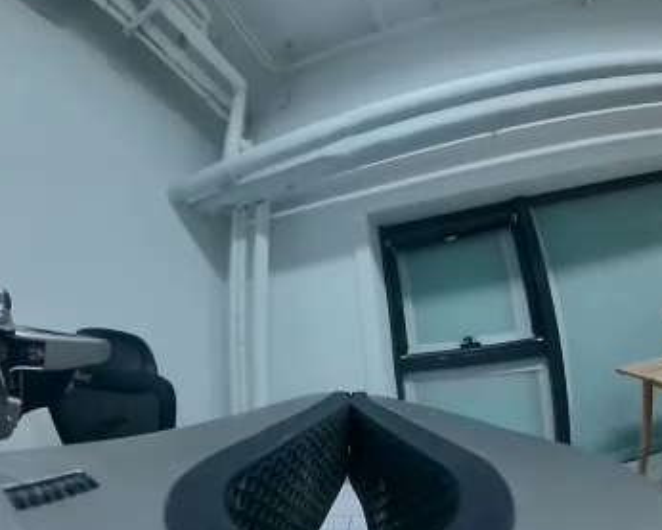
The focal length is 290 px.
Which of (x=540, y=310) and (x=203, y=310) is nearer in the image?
(x=540, y=310)

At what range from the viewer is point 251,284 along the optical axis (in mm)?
1671

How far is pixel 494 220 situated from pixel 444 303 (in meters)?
0.60

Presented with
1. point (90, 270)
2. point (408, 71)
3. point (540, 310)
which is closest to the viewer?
point (90, 270)

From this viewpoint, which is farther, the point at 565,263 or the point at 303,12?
the point at 303,12

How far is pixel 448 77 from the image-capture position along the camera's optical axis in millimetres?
1511

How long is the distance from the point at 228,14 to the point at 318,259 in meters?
1.78

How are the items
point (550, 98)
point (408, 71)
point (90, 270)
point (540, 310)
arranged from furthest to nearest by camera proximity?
point (408, 71) → point (540, 310) → point (90, 270) → point (550, 98)

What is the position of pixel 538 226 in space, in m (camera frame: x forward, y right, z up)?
(1.534, 1.290, 0.227)

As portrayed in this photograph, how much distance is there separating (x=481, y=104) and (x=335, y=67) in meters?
1.23

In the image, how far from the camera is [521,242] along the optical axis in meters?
1.52

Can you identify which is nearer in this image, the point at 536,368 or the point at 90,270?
the point at 90,270

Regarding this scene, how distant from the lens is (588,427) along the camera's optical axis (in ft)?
3.86

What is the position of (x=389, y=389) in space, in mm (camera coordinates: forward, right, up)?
(1522, 315, -693)

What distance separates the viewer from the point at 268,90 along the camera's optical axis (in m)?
2.11

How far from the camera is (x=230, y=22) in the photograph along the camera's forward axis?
1600 mm

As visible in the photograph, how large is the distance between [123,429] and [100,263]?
0.95 meters

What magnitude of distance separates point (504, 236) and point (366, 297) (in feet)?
3.14

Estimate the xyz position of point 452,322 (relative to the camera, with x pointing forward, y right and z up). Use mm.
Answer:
(1674, 741, -360)

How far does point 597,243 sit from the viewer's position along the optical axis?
135.2 cm

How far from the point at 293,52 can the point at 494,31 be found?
1577 millimetres

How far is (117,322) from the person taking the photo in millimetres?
1279

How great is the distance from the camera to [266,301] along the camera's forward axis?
166.4 cm
